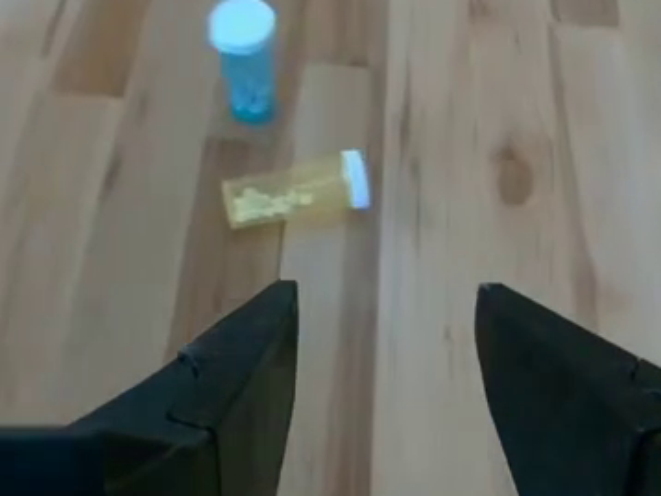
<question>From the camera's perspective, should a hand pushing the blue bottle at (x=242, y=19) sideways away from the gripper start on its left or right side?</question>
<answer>Right</answer>
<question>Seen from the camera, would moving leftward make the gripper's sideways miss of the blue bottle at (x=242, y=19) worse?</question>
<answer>No</answer>
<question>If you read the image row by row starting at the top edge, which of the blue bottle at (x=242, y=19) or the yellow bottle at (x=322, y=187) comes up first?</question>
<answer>The blue bottle</answer>
